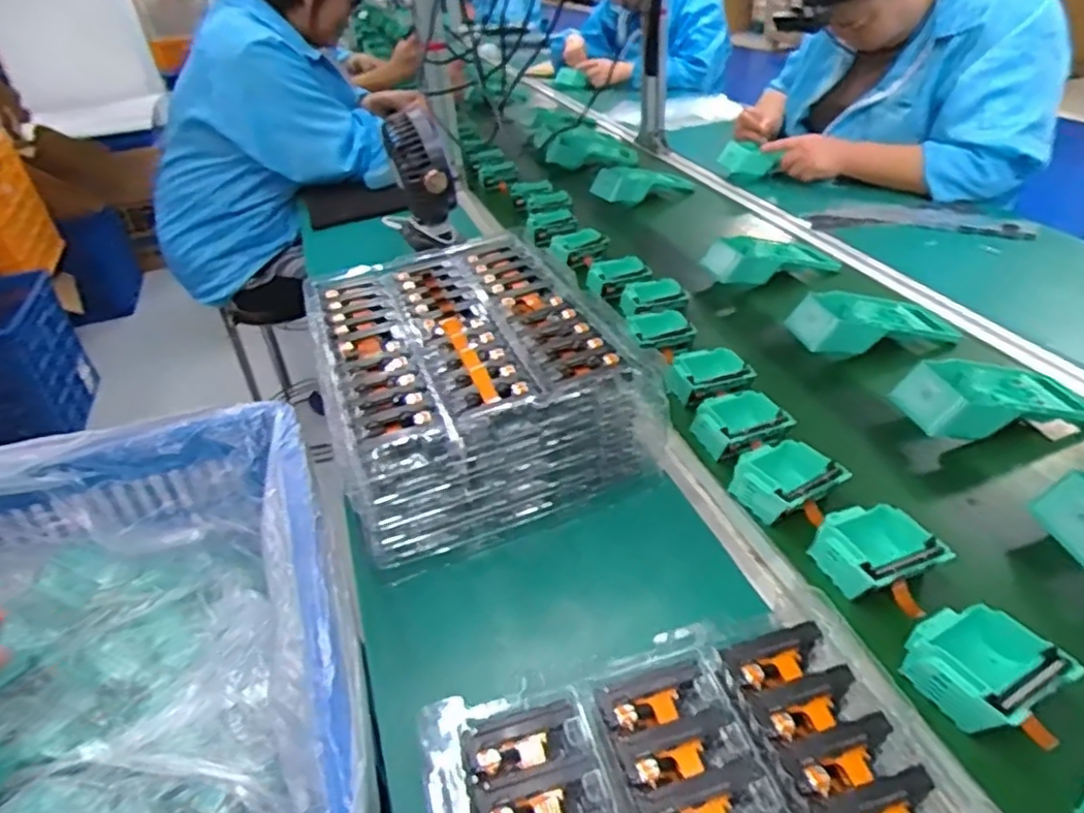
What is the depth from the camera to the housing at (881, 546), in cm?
56.0
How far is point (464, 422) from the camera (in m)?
0.663
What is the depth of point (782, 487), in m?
0.616
